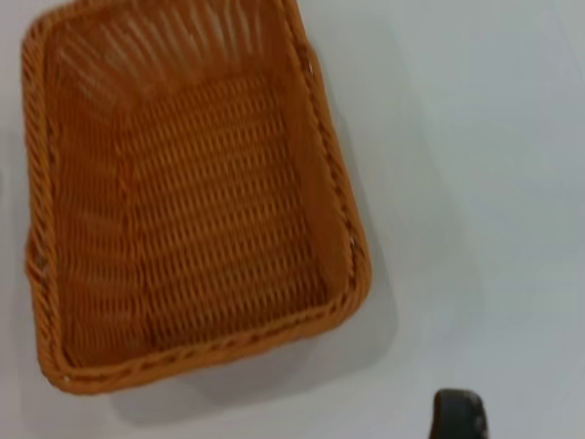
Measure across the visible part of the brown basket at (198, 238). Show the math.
Actual span ≈ 19.1 cm
Opposite edges: (31, 207), (332, 129)
Apparent span = √((332 − 31)² + (207 − 129)²) = 311 px
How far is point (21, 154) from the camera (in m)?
0.609
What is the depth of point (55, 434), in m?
0.510
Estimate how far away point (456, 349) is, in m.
0.503
